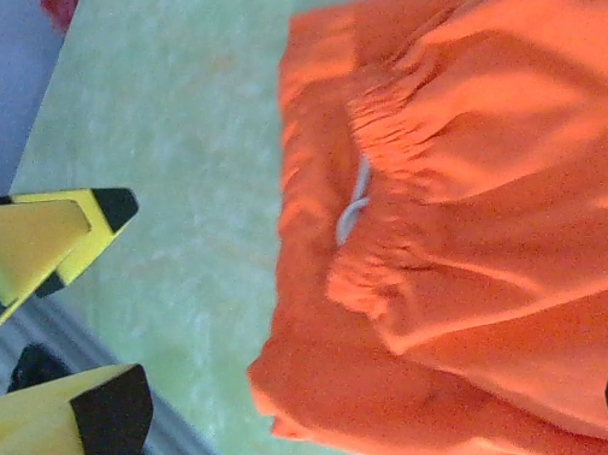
the shorts at (548, 185) separation from fingertips	18.0 cm
